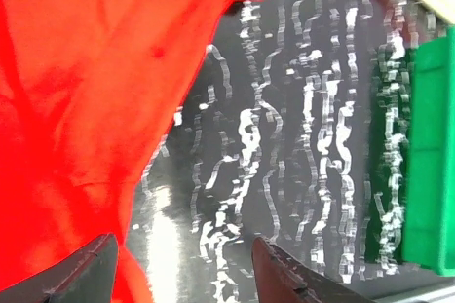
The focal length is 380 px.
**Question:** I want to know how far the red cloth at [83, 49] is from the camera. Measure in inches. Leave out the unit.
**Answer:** 11.1

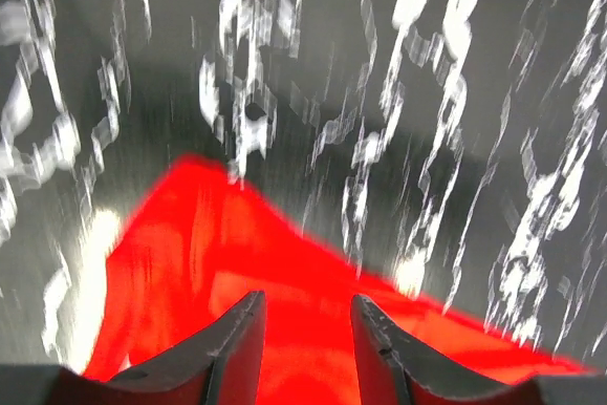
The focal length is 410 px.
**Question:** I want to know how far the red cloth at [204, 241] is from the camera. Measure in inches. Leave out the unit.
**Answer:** 10.8

